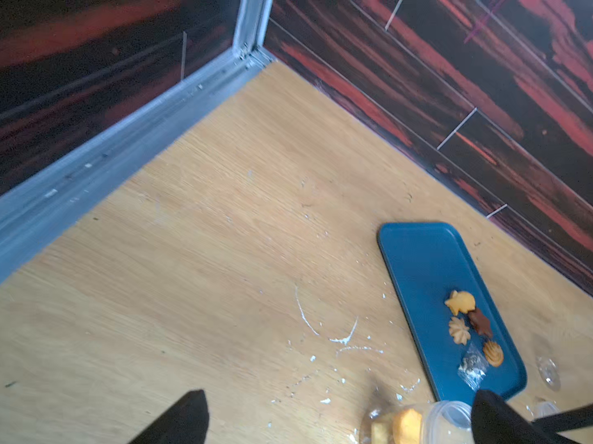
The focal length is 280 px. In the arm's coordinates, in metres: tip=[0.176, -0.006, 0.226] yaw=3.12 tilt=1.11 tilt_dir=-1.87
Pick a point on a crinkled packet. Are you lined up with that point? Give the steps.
Crinkled packet: at (473, 365)
Where the gripper would land, going straight down: (222, 425)
Error right in the image ≈ 0.352 m
Error up in the image ≈ 0.076 m
Image right, in the arm's axes = (cos(yaw), sin(yaw)) = (cos(3.12), sin(3.12)) = (-1.000, 0.022)
Image up, in the arm's axes = (-sin(yaw), cos(yaw)) = (-0.022, -1.000)
Move = error right * image right + error up * image up = 0.352 * (-1.000, 0.022) + 0.076 * (-0.022, -1.000) = (-0.354, -0.068) m
Target = tip + move = (0.176, -0.006) + (-0.354, -0.068) = (-0.178, -0.074) m
Length of the move = sqrt((-0.354)^2 + (-0.068)^2) = 0.360 m
Lined up (within 0.02 m)? 0.360 >= 0.02, so no
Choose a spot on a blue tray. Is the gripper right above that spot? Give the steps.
Blue tray: at (429, 263)
Where the gripper would land, going straight down: (222, 425)
Error right in the image ≈ 0.314 m
Error up in the image ≈ 0.240 m
Image right, in the arm's axes = (cos(yaw), sin(yaw)) = (cos(3.12), sin(3.12)) = (-1.000, 0.022)
Image up, in the arm's axes = (-sin(yaw), cos(yaw)) = (-0.022, -1.000)
Move = error right * image right + error up * image up = 0.314 * (-1.000, 0.022) + 0.240 * (-0.022, -1.000) = (-0.319, -0.233) m
Target = tip + move = (0.176, -0.006) + (-0.319, -0.233) = (-0.143, -0.239) m
Length of the move = sqrt((-0.319)^2 + (-0.233)^2) = 0.395 m
Lined up (within 0.02 m)? 0.395 >= 0.02, so no
